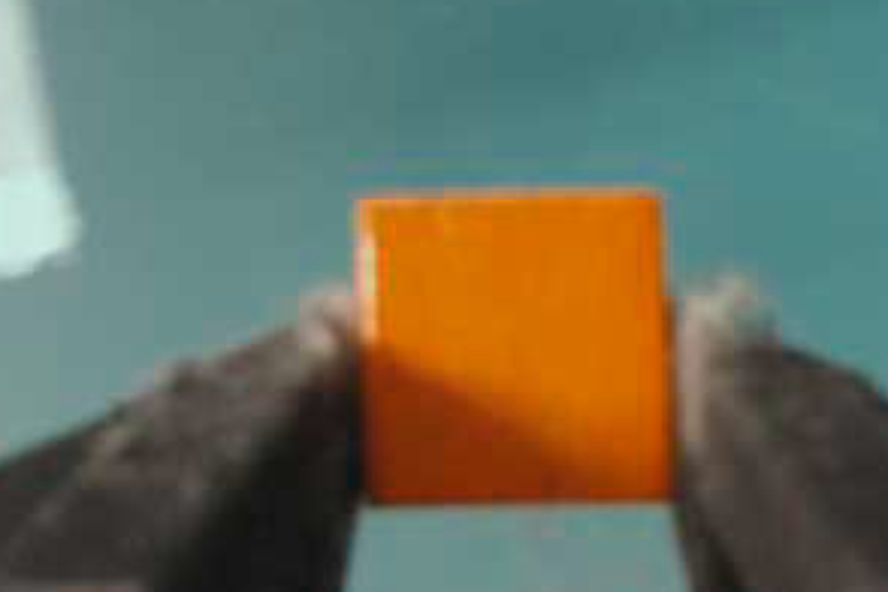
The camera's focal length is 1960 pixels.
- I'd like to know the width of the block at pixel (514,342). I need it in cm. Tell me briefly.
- Side to side, the width of the block at pixel (514,342) is about 2.4cm.
